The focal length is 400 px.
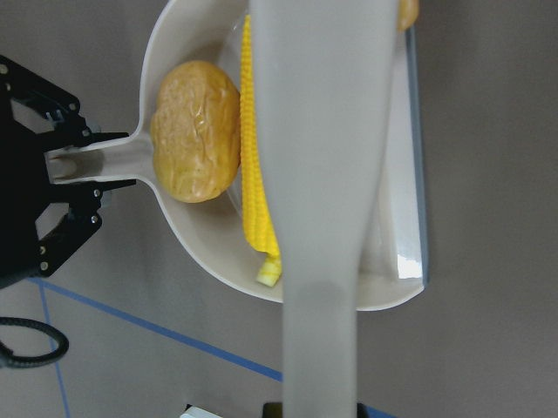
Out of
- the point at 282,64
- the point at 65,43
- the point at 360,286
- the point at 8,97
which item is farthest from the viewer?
the point at 65,43

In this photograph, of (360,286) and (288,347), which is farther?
(360,286)

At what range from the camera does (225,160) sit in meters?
0.259

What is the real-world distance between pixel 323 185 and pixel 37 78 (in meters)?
0.241

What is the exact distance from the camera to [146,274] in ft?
1.397

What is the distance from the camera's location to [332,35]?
7.9 cm

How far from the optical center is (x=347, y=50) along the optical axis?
7.9cm

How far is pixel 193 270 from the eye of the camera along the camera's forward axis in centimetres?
38.6

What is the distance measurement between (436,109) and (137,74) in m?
0.254

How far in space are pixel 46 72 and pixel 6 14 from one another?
8.3 centimetres

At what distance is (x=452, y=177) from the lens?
244 millimetres

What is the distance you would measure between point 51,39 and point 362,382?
43.4 cm

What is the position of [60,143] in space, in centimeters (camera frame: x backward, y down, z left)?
(-26.8, -4.3, 14.6)

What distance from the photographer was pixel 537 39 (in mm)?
203

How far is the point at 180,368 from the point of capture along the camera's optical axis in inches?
17.22

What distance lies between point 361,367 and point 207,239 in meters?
0.156

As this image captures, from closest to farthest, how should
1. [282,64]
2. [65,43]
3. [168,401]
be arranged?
[282,64]
[65,43]
[168,401]

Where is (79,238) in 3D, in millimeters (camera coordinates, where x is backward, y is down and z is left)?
(-271, 20, 135)

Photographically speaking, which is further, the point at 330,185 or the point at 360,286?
the point at 360,286

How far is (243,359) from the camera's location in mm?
383

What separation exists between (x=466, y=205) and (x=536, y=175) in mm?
40

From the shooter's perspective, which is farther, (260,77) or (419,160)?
(419,160)

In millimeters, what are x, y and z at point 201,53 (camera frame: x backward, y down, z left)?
(-287, -110, 56)
